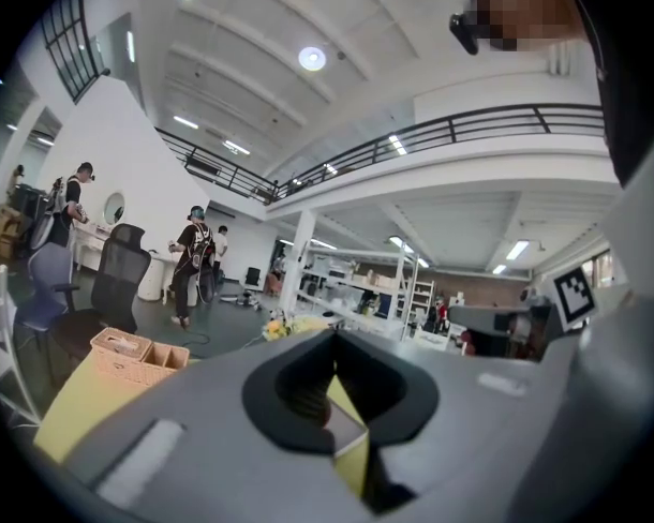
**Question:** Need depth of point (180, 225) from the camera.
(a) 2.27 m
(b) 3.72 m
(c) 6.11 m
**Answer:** (a)

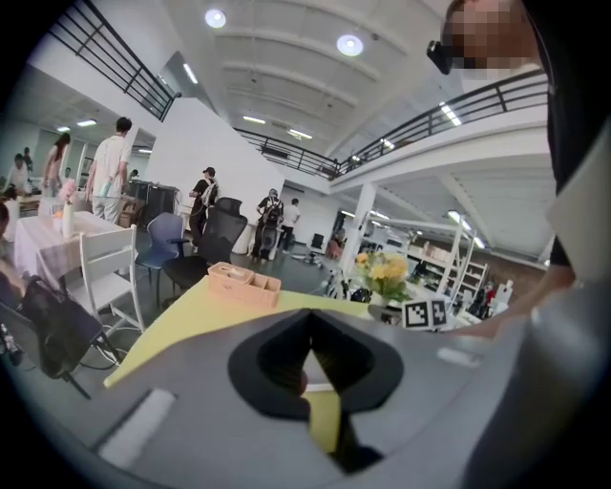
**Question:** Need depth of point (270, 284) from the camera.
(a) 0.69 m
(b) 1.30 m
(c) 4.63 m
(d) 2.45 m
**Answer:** (a)

